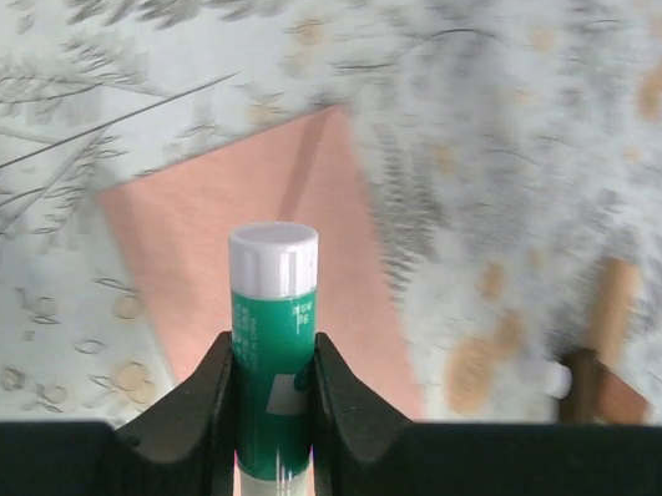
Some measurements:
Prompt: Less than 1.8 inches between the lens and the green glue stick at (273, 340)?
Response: No

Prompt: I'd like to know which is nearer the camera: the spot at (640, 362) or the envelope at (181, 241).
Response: The envelope at (181, 241)

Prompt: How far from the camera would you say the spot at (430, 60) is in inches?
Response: 10.6 inches

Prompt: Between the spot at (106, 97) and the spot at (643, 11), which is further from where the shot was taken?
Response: The spot at (643, 11)

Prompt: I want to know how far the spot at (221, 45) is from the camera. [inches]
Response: 7.6 inches

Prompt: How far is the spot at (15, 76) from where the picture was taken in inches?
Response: 5.9 inches

